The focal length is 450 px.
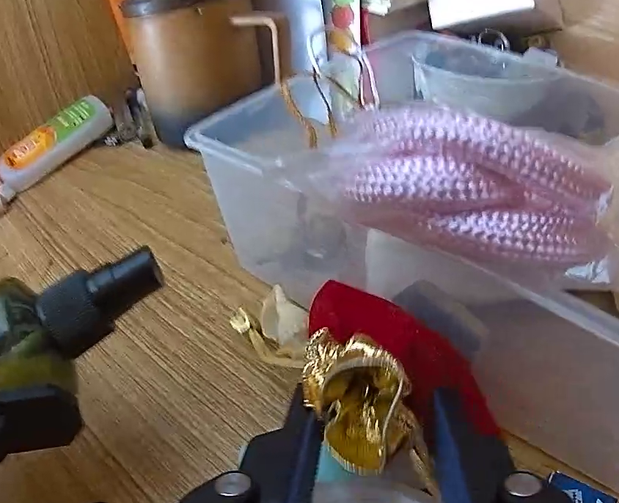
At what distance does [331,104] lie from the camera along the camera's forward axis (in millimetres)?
215

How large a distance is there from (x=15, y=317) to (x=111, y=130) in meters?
0.301

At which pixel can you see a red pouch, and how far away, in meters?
(365, 410), 0.107 meters

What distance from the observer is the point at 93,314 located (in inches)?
4.52

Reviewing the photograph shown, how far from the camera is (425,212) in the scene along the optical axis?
93 mm

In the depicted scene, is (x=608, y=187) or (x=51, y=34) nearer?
(x=608, y=187)

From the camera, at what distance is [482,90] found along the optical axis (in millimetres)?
237

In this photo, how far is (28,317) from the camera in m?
0.106

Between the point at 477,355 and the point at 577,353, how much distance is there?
0.036 m

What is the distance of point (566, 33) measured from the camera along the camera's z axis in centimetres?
26.6

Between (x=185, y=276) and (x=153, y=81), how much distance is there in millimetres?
148

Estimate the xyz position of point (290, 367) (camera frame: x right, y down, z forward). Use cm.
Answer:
(-0.8, 4.6, 17.5)

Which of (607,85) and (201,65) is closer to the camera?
(607,85)

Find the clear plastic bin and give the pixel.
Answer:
[600, 388]

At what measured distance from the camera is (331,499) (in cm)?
10.8

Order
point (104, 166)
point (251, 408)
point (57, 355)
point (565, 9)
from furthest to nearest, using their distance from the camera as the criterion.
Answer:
1. point (104, 166)
2. point (565, 9)
3. point (251, 408)
4. point (57, 355)

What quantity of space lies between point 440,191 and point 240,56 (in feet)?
0.767

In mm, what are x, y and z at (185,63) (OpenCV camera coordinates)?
(-82, -121, 267)

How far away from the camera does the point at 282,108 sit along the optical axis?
0.648 feet
